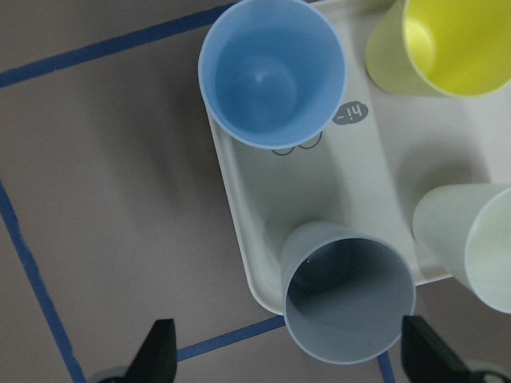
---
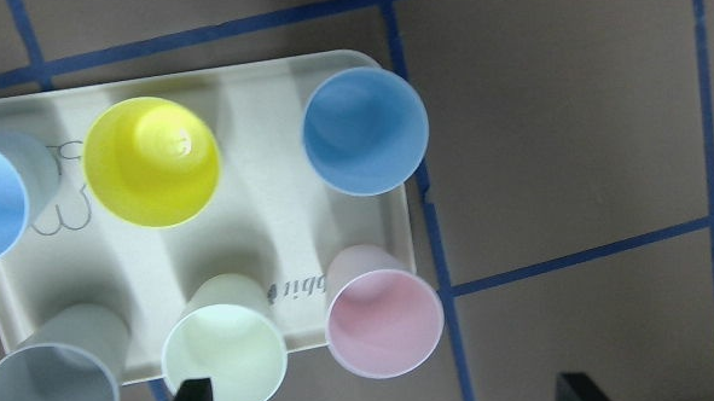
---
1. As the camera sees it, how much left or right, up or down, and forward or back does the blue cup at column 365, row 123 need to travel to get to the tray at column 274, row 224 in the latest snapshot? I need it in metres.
Left: 0.066 meters / down: 0.071 meters / forward: 0.027 meters
